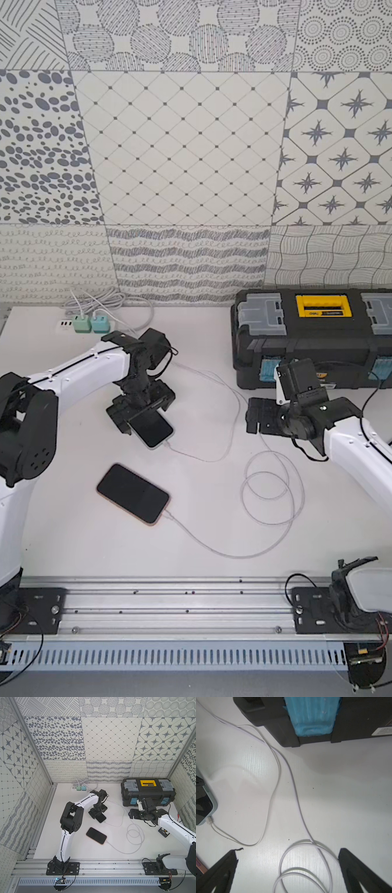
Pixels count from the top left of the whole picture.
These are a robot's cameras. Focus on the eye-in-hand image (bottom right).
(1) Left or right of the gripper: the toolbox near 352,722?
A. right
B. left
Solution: A.
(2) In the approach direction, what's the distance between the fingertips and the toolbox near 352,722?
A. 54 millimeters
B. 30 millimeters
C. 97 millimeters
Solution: C.
